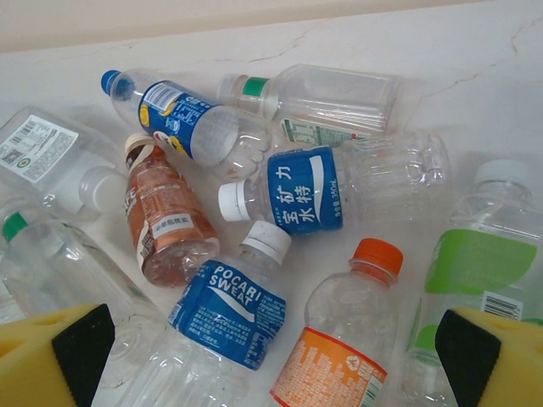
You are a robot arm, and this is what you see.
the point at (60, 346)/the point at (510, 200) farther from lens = The point at (510, 200)
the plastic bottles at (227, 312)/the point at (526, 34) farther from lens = The point at (526, 34)
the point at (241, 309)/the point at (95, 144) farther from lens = The point at (95, 144)
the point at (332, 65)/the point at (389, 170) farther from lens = The point at (332, 65)
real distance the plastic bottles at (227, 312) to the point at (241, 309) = 0.8 centimetres
